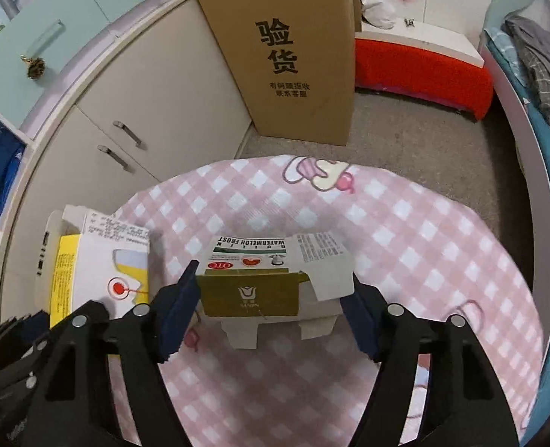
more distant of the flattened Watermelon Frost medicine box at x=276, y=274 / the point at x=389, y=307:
flattened Watermelon Frost medicine box at x=276, y=274
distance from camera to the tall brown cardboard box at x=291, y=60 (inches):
24.6
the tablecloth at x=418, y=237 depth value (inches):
5.3
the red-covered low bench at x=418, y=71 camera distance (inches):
29.2
